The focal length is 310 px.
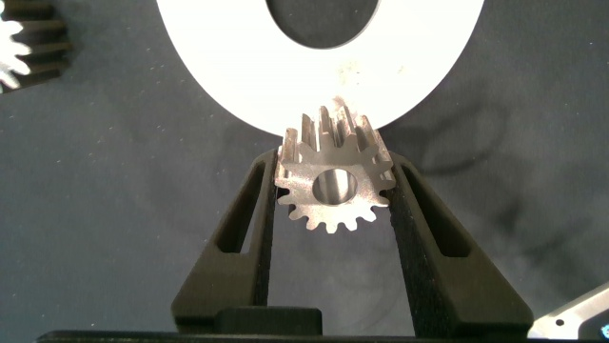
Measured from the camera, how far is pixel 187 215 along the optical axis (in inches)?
7.31

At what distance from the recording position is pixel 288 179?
0.347 feet

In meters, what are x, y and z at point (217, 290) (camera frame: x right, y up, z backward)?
(-0.019, -0.026, -0.067)

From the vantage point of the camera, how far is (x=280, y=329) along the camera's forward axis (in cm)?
5.9

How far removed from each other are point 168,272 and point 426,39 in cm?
20.6

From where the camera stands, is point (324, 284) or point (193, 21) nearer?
point (193, 21)

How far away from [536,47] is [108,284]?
290 mm

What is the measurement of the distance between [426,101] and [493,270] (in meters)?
0.11

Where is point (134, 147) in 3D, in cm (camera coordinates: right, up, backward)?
(-9.1, 1.3, -16.5)

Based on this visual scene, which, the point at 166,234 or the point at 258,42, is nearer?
the point at 258,42

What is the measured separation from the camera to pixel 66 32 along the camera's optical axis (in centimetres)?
13.9

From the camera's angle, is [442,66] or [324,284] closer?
[442,66]

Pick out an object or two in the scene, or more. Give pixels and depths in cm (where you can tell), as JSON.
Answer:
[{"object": "white carrier disc", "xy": [238, 66], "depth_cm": 14.2}, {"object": "planetary gear", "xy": [332, 179]}]

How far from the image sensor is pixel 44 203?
0.18 metres

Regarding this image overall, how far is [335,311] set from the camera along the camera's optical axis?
0.23 meters

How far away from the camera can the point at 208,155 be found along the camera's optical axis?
0.17m

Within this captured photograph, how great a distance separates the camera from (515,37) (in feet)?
0.49

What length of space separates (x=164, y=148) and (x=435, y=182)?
0.511ft
